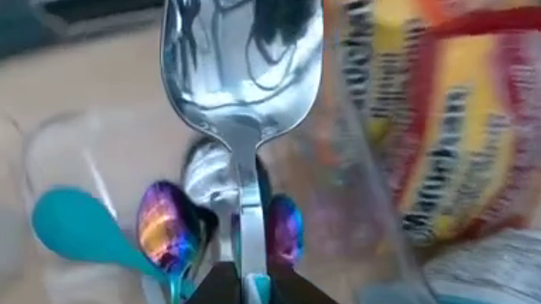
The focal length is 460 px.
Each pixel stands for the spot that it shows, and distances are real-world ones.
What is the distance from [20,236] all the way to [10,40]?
4.45 inches

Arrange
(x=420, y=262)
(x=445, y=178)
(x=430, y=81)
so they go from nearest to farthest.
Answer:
(x=430, y=81) < (x=445, y=178) < (x=420, y=262)

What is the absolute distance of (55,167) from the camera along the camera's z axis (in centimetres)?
24.5

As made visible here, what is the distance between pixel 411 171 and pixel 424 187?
1.1 centimetres

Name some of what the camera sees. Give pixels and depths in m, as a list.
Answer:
- shiny spoon (245, 36): 0.114 m

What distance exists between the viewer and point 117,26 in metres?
0.278

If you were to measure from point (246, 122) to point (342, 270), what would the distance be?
185 millimetres

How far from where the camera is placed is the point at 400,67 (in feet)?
0.710

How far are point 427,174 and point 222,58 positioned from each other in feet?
0.456

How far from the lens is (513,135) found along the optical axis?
0.742 ft

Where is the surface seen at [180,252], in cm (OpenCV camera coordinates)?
(-4.7, 5.2, 23.2)

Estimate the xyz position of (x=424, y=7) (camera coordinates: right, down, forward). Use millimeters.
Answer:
(66, -63, 220)

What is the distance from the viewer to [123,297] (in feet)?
0.772

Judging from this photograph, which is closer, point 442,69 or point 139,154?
point 442,69

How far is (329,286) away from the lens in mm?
270

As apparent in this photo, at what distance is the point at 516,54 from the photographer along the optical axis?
21.7 centimetres

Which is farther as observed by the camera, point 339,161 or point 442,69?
point 339,161

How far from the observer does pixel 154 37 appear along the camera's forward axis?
283mm
